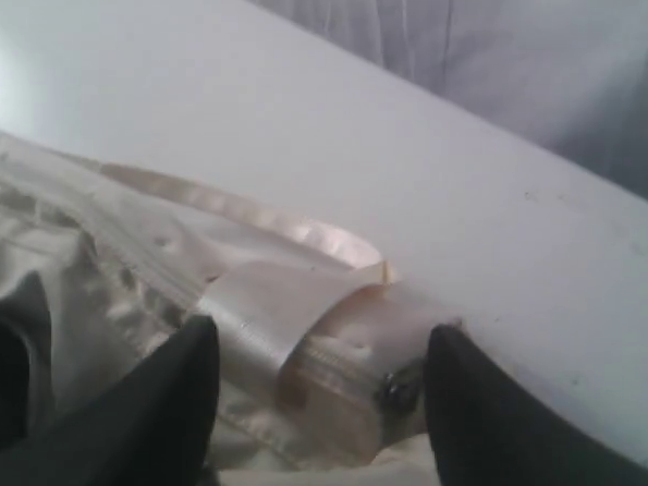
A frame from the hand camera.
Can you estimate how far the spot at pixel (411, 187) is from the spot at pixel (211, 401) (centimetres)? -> Around 29.1 centimetres, point to point.
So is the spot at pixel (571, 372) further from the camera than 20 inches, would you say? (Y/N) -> N
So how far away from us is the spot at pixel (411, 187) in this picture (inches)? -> It's about 15.1 inches away.
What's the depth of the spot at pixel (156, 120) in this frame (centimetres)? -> The depth is 45.8 centimetres.
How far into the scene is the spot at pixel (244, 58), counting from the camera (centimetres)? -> Estimated at 48.5 centimetres.
